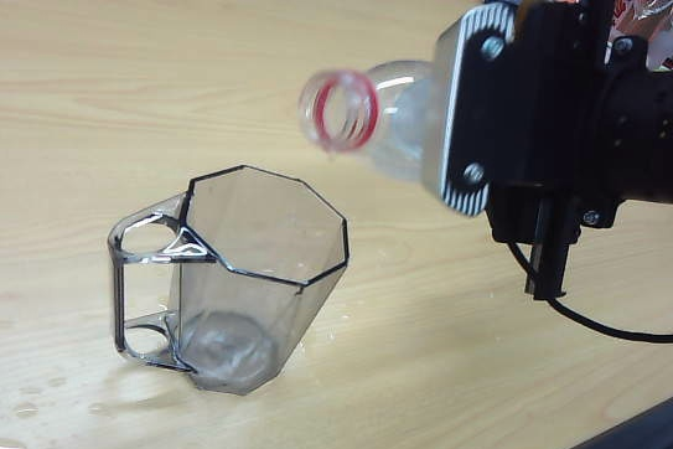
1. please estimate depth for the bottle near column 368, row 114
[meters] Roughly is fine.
0.25 meters
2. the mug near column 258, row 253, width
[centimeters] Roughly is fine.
10 centimeters
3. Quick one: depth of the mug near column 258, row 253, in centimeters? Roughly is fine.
31 centimeters
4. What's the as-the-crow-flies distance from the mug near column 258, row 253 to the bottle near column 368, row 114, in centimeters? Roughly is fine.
10 centimeters
